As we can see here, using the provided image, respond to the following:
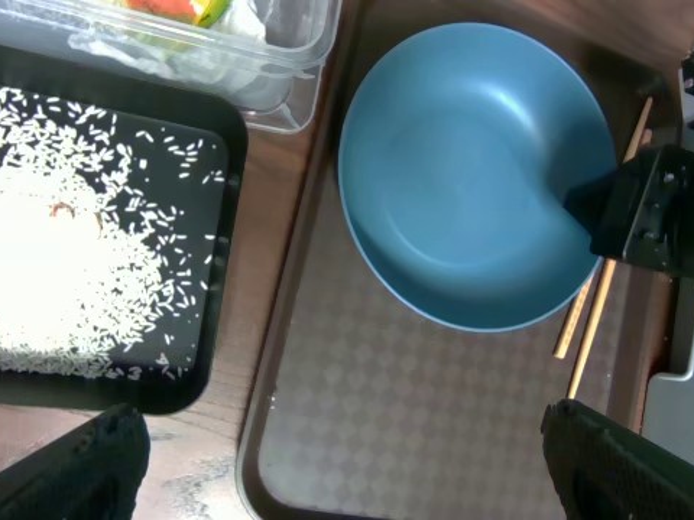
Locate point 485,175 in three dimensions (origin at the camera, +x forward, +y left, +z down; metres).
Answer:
(0.363, -0.106, -0.065)

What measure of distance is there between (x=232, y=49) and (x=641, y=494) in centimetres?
24.3

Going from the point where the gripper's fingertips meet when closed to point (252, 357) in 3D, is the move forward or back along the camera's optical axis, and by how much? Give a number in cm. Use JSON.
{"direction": "forward", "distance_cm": 22.0}

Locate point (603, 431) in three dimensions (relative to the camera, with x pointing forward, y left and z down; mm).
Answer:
(76, -42, 28)

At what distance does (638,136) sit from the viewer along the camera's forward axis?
402 millimetres

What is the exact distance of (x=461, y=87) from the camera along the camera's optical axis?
35.6 cm

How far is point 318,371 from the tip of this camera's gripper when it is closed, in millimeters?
234

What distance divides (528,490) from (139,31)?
0.403m

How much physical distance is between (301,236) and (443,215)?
108mm

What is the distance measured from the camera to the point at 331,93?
1.100 feet

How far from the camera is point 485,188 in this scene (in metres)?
0.363

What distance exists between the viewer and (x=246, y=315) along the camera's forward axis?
31.5cm

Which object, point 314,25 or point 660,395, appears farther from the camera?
point 660,395

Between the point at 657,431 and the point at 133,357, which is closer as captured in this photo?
the point at 133,357

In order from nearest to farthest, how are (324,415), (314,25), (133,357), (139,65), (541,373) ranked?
(314,25), (139,65), (133,357), (324,415), (541,373)

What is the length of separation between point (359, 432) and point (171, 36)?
271 mm

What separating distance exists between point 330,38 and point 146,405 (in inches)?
9.13

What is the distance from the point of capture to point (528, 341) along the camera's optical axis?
36.9 cm

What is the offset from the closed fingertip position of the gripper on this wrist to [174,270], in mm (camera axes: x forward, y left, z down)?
(208, 110, -27)

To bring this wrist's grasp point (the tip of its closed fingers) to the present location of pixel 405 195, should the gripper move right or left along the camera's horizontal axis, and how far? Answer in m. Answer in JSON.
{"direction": "right", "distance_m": 0.045}

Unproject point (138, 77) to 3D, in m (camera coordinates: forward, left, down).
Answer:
(0.279, 0.125, -0.110)

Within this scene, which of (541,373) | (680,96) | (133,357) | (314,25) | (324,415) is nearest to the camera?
(314,25)

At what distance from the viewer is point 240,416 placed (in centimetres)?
31.1

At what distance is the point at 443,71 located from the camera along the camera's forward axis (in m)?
0.345

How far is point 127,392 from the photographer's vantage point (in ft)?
0.941

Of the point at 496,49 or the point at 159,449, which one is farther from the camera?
the point at 496,49

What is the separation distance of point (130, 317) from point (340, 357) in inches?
5.52
